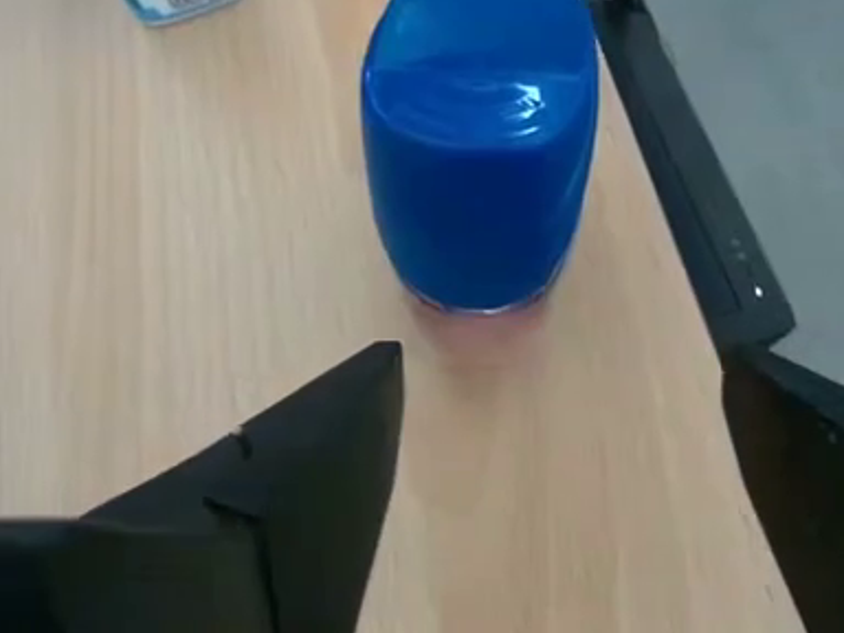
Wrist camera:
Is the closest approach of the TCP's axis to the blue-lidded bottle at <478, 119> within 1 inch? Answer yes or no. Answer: no
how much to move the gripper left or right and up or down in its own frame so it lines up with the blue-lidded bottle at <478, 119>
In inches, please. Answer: It's 0.6 inches left and 1.4 inches up.
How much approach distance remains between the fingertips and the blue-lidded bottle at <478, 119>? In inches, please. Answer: The blue-lidded bottle at <478, 119> is 0.6 inches ahead.
